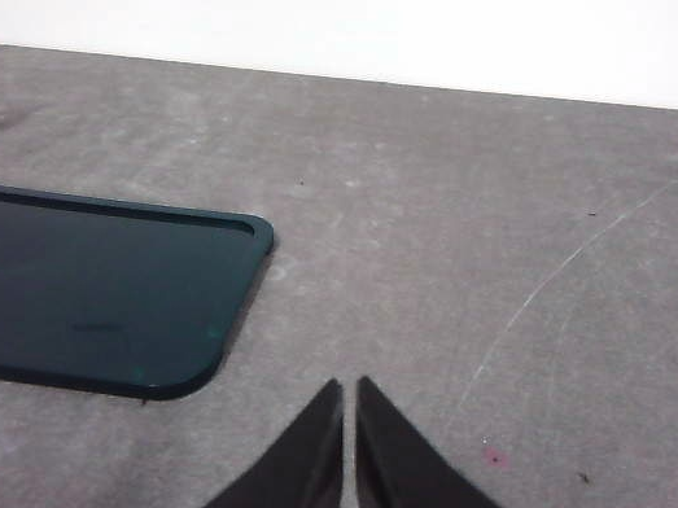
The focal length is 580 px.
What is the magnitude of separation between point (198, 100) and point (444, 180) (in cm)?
28.0

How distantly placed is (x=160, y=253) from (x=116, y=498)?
0.553 ft

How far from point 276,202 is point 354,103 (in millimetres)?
239

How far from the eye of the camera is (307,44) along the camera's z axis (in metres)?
0.674

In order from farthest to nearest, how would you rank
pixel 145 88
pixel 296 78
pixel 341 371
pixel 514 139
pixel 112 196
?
1. pixel 296 78
2. pixel 145 88
3. pixel 514 139
4. pixel 112 196
5. pixel 341 371

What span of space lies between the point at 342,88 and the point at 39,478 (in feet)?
1.729

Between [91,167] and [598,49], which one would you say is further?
[598,49]

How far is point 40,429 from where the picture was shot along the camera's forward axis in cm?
25.2

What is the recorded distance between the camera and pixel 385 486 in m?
0.082

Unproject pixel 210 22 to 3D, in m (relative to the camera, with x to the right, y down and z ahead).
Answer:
(-0.147, -0.266, 0.678)

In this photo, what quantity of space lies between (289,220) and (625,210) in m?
0.257

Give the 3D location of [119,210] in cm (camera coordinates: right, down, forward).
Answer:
(-15.0, -3.0, 40.3)

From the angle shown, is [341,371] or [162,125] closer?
[341,371]

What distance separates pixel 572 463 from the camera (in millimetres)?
249

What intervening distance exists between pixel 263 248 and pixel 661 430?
0.237m

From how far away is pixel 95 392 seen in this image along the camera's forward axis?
271 mm

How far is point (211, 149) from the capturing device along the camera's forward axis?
505mm

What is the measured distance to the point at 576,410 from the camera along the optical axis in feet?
0.902

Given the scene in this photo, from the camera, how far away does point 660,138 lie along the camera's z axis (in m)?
0.584

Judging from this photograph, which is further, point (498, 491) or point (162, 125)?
point (162, 125)

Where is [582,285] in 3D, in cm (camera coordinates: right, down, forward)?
(15.1, 2.0, 36.2)

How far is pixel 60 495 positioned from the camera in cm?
22.6

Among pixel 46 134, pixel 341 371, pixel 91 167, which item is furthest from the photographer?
pixel 46 134
